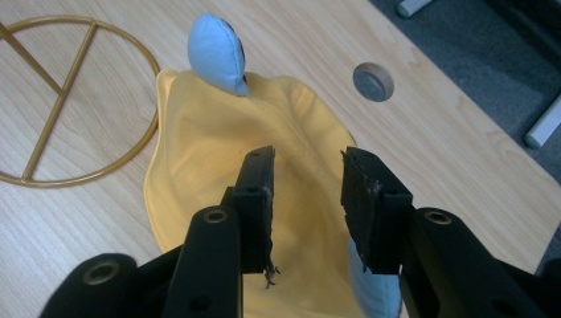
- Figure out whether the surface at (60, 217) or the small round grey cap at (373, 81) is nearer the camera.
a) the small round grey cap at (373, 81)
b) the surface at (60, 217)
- b
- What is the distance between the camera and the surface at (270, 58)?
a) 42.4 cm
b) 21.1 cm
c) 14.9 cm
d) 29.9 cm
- d
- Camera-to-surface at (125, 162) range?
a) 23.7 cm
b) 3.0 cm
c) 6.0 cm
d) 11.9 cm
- a
